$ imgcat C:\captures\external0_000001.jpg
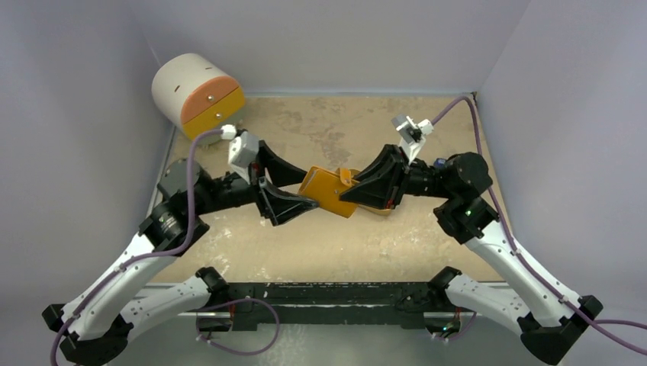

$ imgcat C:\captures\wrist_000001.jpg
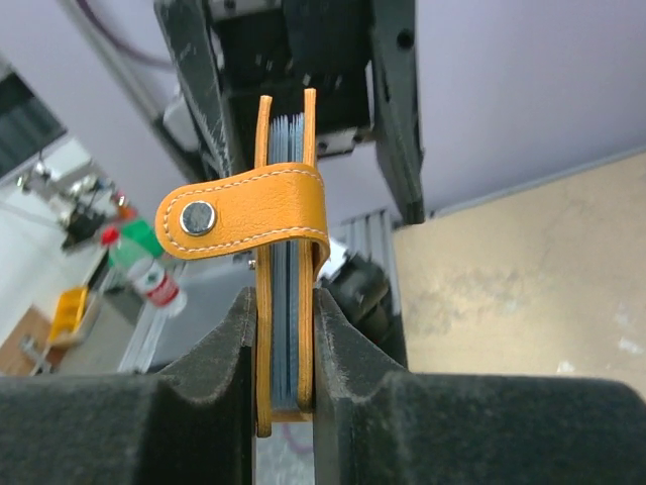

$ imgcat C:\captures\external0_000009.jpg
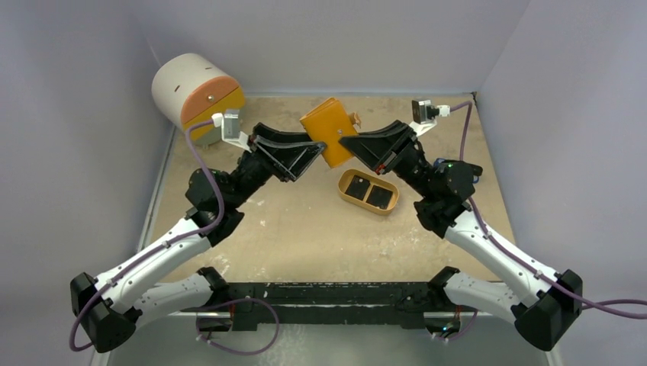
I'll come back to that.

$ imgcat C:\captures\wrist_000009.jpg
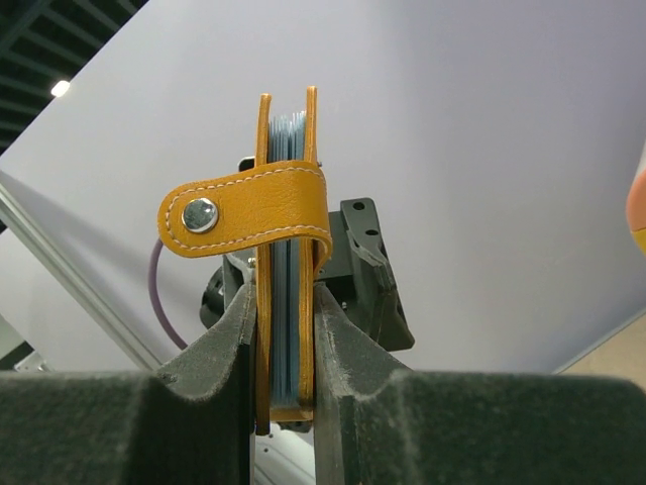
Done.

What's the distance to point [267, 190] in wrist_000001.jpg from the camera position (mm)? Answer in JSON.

{"estimate_mm": 119}

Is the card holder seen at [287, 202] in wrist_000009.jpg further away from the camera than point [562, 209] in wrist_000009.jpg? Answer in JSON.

{"estimate": false}

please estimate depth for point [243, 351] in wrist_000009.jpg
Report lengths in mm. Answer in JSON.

{"estimate_mm": 88}

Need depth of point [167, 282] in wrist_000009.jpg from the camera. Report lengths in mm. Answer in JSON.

{"estimate_mm": 788}

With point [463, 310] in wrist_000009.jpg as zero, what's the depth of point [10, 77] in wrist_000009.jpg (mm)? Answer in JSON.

{"estimate_mm": 1747}

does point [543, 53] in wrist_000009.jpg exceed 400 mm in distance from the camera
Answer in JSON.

{"estimate": true}

